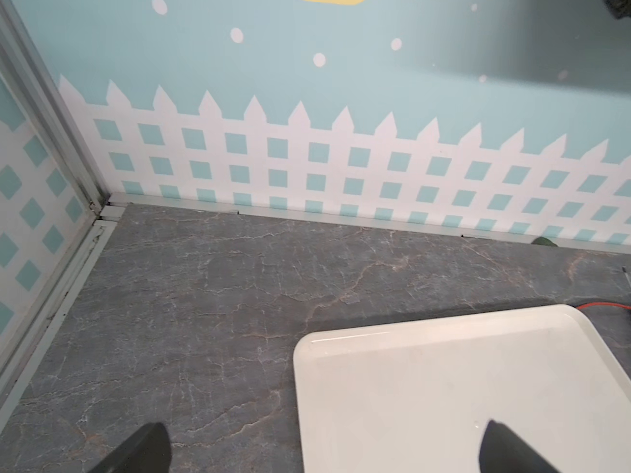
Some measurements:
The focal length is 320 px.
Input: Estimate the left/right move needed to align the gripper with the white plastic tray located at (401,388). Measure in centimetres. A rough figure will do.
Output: 9cm to the right
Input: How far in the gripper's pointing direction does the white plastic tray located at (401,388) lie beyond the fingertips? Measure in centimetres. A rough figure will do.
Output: 21cm
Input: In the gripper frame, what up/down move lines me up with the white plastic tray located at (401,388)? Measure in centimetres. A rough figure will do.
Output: 20cm down
